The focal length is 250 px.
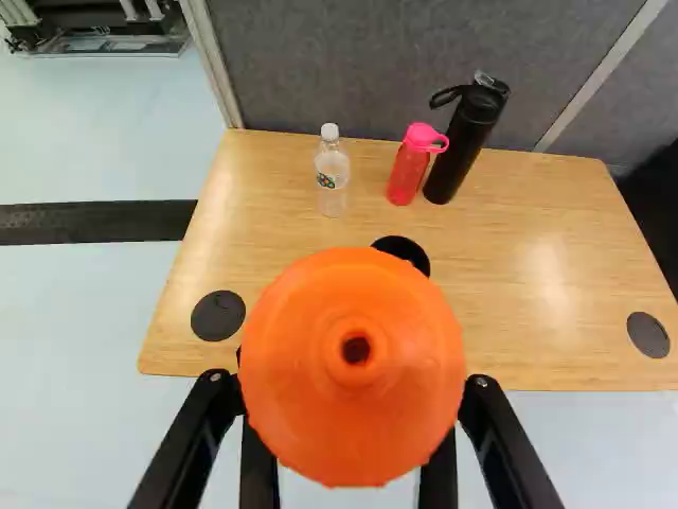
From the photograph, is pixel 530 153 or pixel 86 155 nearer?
pixel 530 153

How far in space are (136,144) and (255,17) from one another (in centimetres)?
171.4

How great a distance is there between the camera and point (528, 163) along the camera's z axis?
2.255 ft

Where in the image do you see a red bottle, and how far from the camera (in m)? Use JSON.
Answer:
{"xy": [409, 171], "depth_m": 0.508}

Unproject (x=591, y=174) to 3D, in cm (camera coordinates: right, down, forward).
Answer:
(67.9, -25.0, 68.5)

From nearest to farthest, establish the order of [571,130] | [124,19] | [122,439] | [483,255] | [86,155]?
[483,255], [571,130], [122,439], [86,155], [124,19]

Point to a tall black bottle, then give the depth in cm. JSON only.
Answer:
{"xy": [463, 144], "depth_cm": 46.1}

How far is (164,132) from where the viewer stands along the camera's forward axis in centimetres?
171.2

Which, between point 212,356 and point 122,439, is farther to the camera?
point 122,439

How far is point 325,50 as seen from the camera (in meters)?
0.54

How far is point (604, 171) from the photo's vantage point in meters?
0.70

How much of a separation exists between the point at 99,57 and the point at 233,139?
2.78 meters

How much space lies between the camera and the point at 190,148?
1652 mm

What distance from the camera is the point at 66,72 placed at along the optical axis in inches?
78.55

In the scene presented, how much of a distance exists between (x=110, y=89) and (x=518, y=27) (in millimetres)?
2753

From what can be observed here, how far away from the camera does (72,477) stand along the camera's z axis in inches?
35.04

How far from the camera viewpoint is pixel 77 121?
68.12 inches

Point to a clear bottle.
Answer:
(332, 174)

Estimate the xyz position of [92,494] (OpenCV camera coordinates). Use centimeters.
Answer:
(-94.2, 85.1, 87.3)

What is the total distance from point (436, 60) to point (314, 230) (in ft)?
1.51
